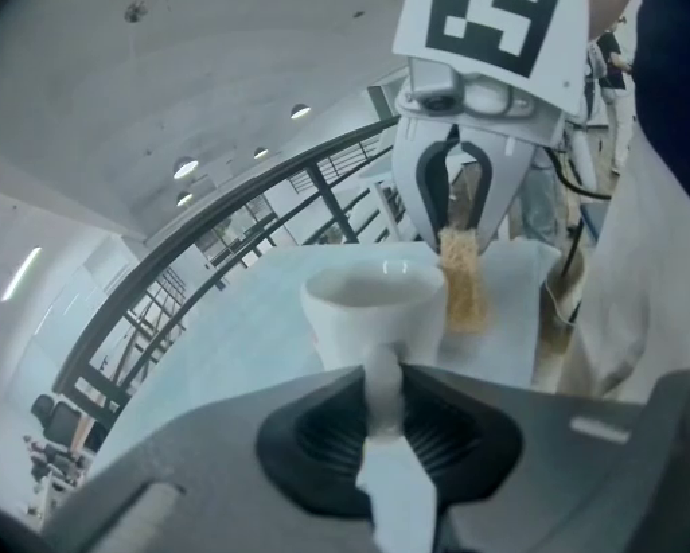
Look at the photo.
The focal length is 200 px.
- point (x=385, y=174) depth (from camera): 103.0 cm
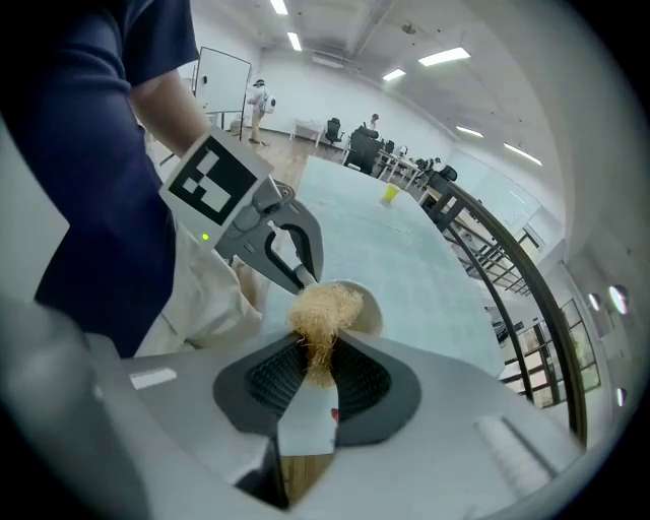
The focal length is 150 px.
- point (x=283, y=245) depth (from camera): 33.8 cm
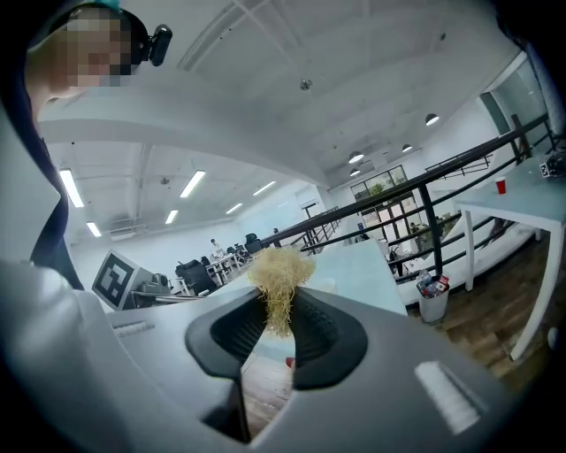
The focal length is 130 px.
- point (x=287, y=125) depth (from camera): 299.8 cm
